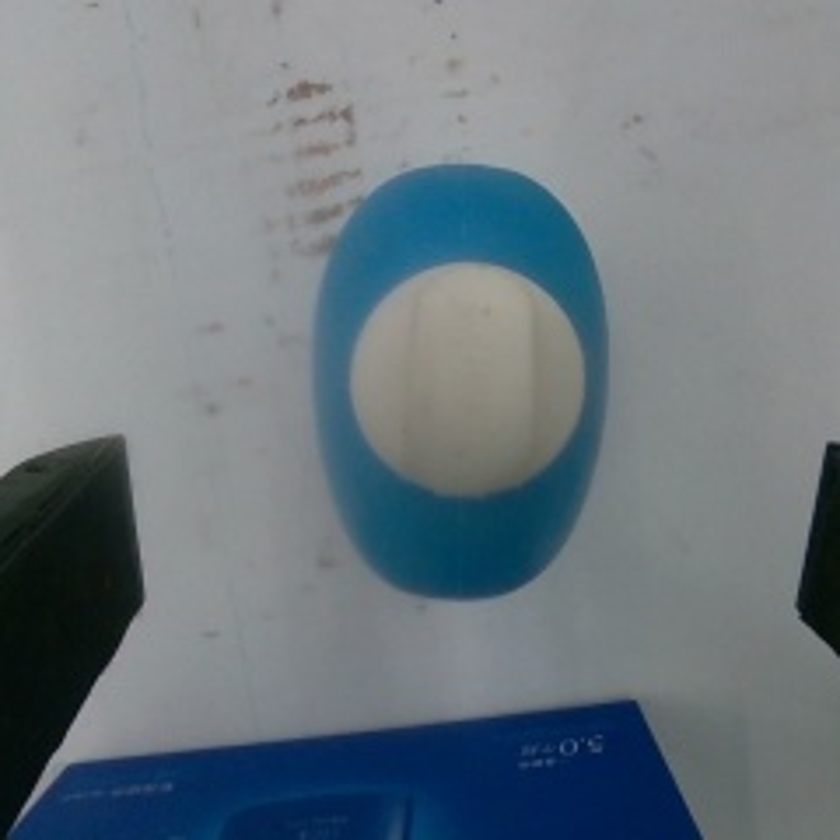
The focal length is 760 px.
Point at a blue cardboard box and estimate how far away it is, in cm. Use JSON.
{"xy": [554, 775], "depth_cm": 27.8}
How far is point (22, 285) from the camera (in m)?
0.303
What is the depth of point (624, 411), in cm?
30.3
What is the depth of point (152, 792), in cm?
30.1
